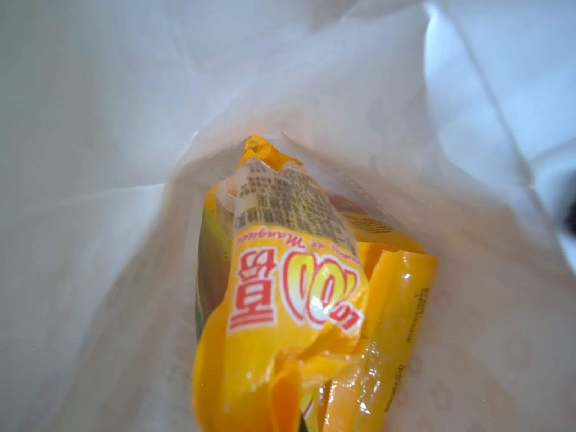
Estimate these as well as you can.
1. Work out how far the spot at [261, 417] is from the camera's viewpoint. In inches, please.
2 inches.
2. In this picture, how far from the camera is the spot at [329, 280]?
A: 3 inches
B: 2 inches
A
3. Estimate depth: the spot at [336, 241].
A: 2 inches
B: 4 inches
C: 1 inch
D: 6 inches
B
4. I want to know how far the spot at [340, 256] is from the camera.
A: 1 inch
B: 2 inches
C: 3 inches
C
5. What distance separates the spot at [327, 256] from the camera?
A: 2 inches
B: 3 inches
B
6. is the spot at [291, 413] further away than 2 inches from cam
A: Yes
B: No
A
